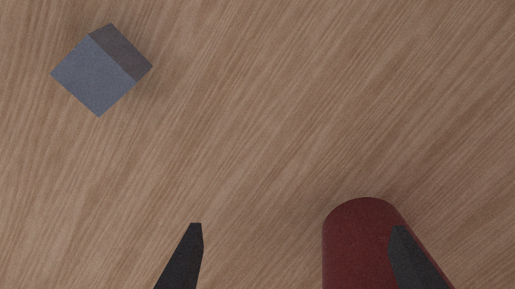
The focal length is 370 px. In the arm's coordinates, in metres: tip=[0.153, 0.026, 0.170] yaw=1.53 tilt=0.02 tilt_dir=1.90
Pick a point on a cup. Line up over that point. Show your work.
Cup: pixel (366, 274)
Where the gripper would land: (286, 132)
Offset right in the picture ≈ 0.041 m
Offset up in the picture ≈ -0.047 m
Picture right, in the arm's axes = (cos(yaw), sin(yaw)) = (cos(1.53), sin(1.53)) = (0.041, 0.999)
Picture up, in the arm's axes = (-sin(yaw), cos(yaw)) = (-0.999, 0.041)
Move = offset right × picture right + offset up × picture up = 0.041 × (0.041, 0.999) + (-0.047) × (-0.999, 0.041) = (0.049, 0.039) m
Target = tip + move = (0.153, 0.026) + (0.049, 0.039) = (0.202, 0.065) m
Length of the move = √(0.049² + 0.039²) = 0.063 m
Lined up before the move (within 0.02 m)? 0.063 ≥ 0.02, so no
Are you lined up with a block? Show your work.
Block: pixel (101, 69)
Where the gripper would land: (286, 132)
Offset right in the picture ≈ -0.095 m
Offset up in the picture ≈ 0.049 m
Picture right, in the arm's axes = (cos(yaw), sin(yaw)) = (cos(1.53), sin(1.53)) = (0.041, 0.999)
Picture up, in the arm's axes = (-sin(yaw), cos(yaw)) = (-0.999, 0.041)
Move = offset right × picture right + offset up × picture up = -0.095 × (0.041, 0.999) + 0.049 × (-0.999, 0.041) = (-0.053, -0.093) m
Target = tip + move = (0.153, 0.026) + (-0.053, -0.093) = (0.100, -0.067) m
Length of the move = √((-0.053)² + (-0.093)²) = 0.107 m
Lined up (within 0.02 m)? 0.107 ≥ 0.02, so no
